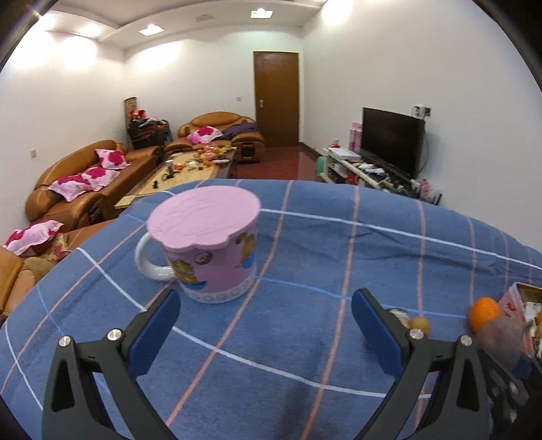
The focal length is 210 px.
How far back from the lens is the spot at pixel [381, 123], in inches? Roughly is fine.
The camera is 53 in from the spot at pixel [381, 123].

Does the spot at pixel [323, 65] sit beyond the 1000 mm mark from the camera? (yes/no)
Yes.

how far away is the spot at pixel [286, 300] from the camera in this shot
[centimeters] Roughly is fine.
About 19 cm.

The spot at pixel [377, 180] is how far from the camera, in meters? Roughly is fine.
About 1.33 m from the camera.

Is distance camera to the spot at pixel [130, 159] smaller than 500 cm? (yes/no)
Yes.

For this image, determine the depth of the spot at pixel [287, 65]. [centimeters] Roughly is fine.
306 cm.

